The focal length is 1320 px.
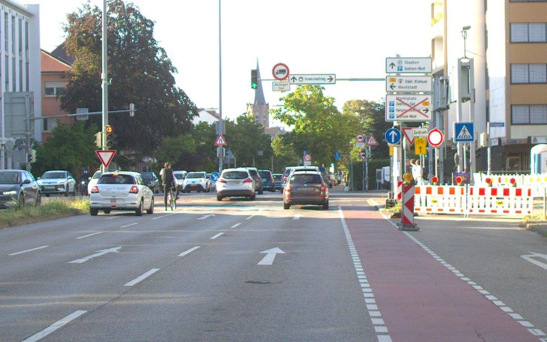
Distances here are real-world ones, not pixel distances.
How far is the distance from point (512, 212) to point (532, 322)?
30.0m

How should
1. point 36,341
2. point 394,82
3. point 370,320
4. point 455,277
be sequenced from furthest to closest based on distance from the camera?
1. point 394,82
2. point 455,277
3. point 370,320
4. point 36,341

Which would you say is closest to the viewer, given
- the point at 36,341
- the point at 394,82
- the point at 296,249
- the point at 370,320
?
the point at 36,341

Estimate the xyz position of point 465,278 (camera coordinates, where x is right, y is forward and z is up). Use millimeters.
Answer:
(2765, 18875, -1527)

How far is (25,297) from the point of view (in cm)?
1561

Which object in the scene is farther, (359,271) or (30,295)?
(359,271)

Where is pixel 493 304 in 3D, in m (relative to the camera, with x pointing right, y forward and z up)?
(2.54, 15.13, -1.53)

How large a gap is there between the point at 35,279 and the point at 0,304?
313 centimetres

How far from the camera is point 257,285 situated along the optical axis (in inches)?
682

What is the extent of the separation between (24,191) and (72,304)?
111 feet

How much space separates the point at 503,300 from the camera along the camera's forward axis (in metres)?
15.7

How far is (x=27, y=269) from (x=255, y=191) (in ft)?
134

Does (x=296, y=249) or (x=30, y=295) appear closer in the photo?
(x=30, y=295)

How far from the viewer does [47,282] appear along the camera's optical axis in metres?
17.6

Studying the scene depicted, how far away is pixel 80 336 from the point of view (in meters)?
12.0

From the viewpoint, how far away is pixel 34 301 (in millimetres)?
15245

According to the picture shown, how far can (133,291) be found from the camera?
16486 millimetres

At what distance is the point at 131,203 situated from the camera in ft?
143

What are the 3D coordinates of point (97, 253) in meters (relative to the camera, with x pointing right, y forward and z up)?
(-3.19, 23.87, -1.48)

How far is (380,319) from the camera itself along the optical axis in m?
13.4

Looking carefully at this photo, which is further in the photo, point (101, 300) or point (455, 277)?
point (455, 277)

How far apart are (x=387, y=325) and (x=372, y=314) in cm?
81

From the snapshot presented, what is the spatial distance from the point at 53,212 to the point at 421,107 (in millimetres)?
19274
